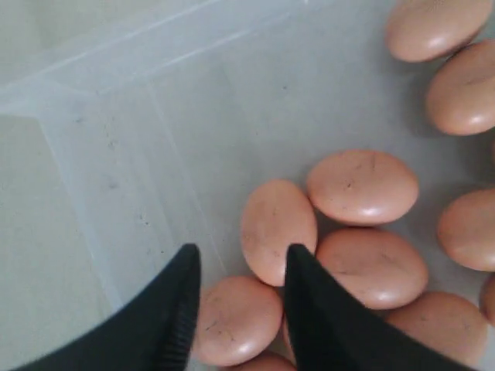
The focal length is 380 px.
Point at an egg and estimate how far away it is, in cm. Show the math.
Location: (279, 218)
Edges: (247, 261), (306, 197)
Apparent span = sqrt((306 - 247)^2 + (261 - 197)^2) = 87 px
Physical span: about 4.6 cm
Depth = focal length * physical span / apparent span = 380 * 4.6 / 87 = 20.1 cm
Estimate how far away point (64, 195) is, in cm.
25.1
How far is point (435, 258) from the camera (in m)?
0.229
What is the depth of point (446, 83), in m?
0.196
